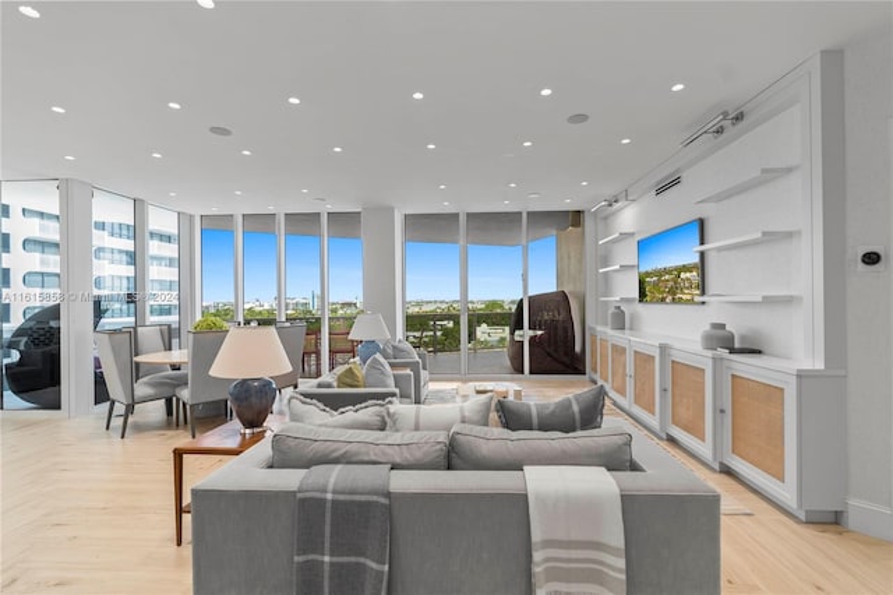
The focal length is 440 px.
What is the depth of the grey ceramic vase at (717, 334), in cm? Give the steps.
Endpoints: (700, 336), (735, 336)
Physical span ~ 27.8 cm
Apparent span = 735 - 700 = 35 px
Distance = focal length * physical span / apparent span = 440 * 27.8 / 35 = 349.5 cm
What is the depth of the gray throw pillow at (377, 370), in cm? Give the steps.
Endpoints: (378, 353), (378, 388)
Physical span ~ 27.6 cm
Apparent span = 388 - 353 = 35 px
Distance = focal length * physical span / apparent span = 440 * 27.6 / 35 = 347.0 cm
